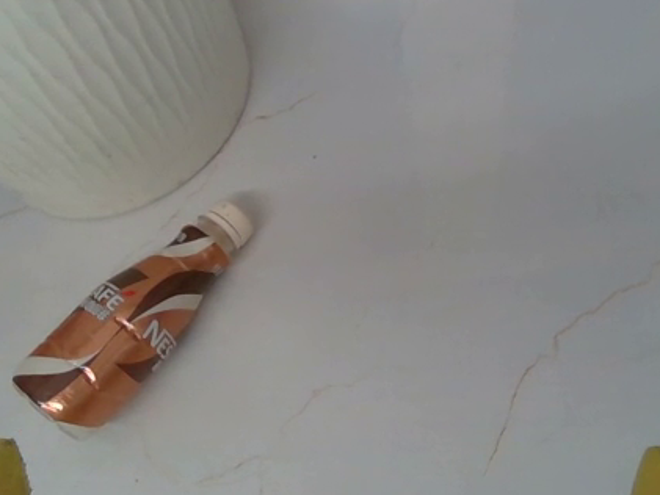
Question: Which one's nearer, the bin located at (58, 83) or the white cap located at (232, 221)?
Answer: That would be the bin.

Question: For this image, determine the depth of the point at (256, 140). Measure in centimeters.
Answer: Depth: 44.8 cm.

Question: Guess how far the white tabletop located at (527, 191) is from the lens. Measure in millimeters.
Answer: Somewhere near 391 mm.

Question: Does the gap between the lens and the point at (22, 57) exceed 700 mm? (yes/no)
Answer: No.

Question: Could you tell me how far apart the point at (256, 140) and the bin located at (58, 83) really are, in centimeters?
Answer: Just about 15.9 cm.

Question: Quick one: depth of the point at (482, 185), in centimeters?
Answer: It's 39.8 cm away.

